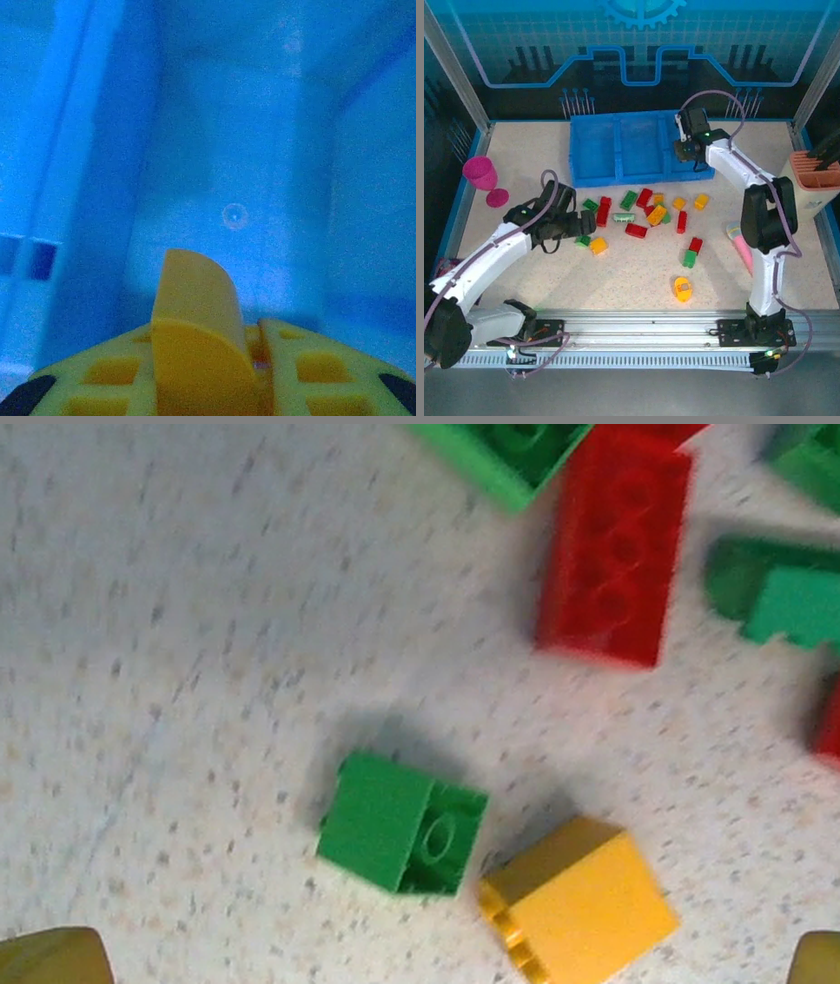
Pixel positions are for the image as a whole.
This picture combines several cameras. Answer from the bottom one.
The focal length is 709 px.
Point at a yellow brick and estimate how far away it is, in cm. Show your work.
Position in the image: (577, 907)
Edge pixels: (508, 953), (644, 861)
Apparent size = √((644 - 508)² + (953 - 861)²) = 164 px
Actual size ≈ 4.6 cm
Depth = focal length × actual size / apparent size = 709 × 4.6 / 164 = 19.9 cm
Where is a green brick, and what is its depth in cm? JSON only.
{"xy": [400, 824], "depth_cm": 17.8}
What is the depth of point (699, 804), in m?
0.224
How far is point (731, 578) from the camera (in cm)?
20.8
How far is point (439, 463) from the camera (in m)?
0.209
